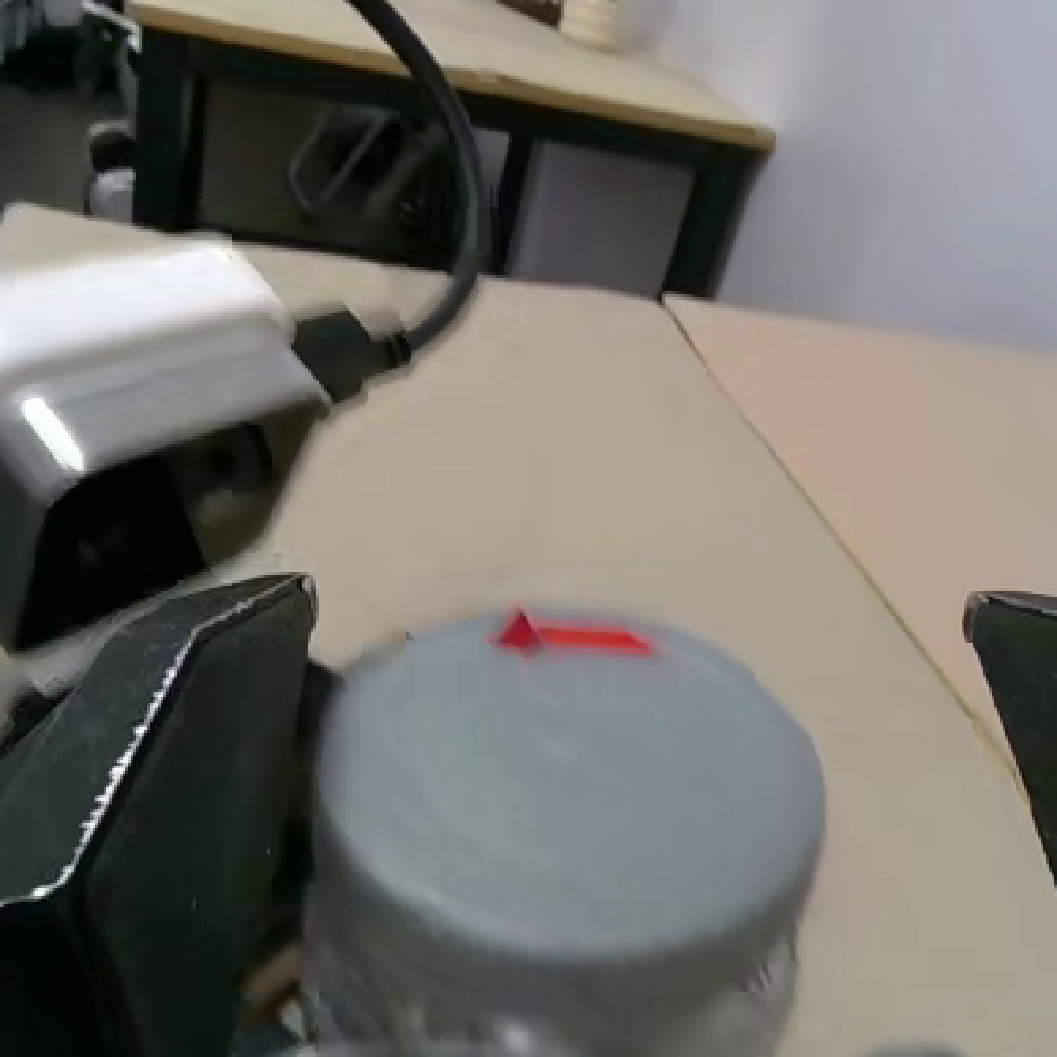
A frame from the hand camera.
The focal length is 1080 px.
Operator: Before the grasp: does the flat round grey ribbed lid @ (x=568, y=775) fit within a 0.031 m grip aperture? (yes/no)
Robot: No.
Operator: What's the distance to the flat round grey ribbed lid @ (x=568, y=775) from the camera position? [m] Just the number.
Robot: 0.088
